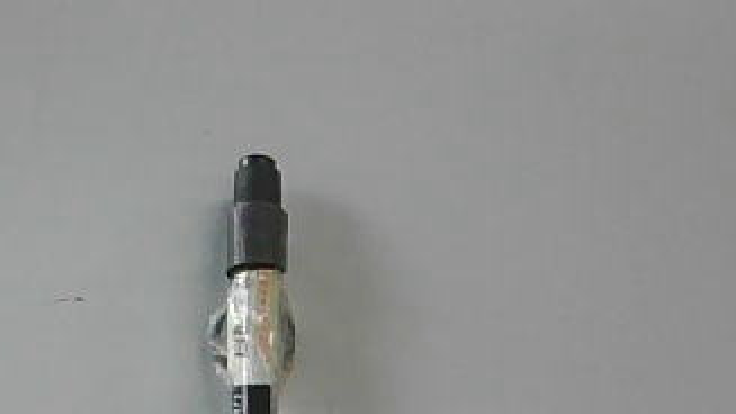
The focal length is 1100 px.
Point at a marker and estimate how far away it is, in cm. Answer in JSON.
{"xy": [253, 336], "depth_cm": 36.8}
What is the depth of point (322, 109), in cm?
39.7
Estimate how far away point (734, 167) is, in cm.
40.5
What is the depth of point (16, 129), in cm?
38.7
